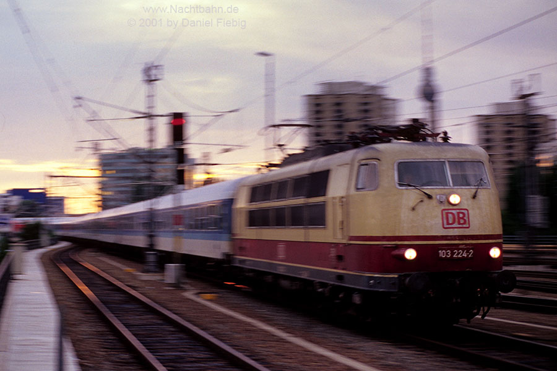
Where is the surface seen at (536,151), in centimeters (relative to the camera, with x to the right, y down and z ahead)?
(1350, -177, 3653)

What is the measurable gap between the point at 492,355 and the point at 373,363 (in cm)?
167

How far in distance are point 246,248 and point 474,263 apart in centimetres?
817

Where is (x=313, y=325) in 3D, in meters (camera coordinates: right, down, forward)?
(0.64, 2.57, 12.80)

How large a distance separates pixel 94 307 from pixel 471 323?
334 inches

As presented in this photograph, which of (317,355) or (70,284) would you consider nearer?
(317,355)

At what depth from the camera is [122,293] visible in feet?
64.2

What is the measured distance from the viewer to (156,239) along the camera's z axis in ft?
111

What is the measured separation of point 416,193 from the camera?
10992 mm

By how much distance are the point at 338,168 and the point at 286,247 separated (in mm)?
3206

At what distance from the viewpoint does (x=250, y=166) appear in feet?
93.8

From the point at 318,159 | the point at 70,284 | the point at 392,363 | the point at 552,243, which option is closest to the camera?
the point at 392,363

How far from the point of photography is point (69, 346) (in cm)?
1063

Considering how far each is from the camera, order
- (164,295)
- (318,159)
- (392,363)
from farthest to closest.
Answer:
(164,295) > (318,159) > (392,363)

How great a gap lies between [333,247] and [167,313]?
164 inches

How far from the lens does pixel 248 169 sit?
34344 millimetres

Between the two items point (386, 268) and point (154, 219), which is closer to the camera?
point (386, 268)

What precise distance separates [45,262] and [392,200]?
97.9ft

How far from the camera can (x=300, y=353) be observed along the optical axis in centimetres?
1012

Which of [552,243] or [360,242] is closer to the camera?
[360,242]

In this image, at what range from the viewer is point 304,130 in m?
23.9

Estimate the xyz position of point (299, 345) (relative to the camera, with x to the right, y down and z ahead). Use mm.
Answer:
(319, 2469, 10727)

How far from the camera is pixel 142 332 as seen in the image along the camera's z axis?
12.3 meters
